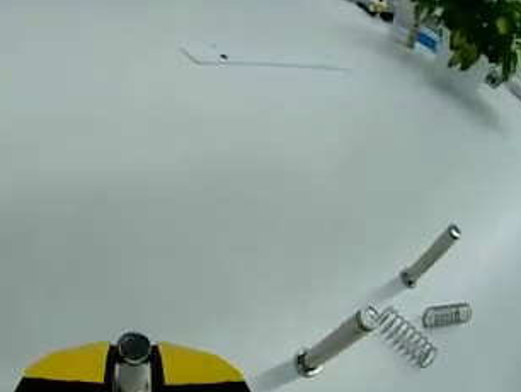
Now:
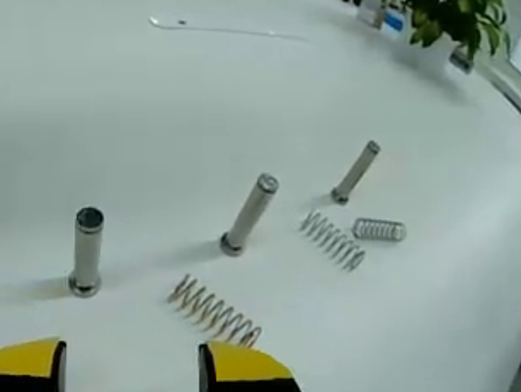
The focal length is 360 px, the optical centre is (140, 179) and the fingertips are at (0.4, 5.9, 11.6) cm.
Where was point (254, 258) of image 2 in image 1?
[327, 371]
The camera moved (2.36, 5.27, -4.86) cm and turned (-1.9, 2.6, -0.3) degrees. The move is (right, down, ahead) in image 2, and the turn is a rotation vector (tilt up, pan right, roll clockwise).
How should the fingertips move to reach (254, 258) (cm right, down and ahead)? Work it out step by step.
Match in image 1: (327, 371)
Lens distortion: too large to triangulate
Depth by eye ≈ 21.3 cm
Right of the camera ≈ 7.1 cm
Down from the camera ≈ 4.9 cm
Offset = (right, down, depth) − fingertips = (7.1, 4.9, 21.3) − (0.4, 5.9, 11.6) = (6.7, -1.0, 9.7) cm
Between the fingers? no
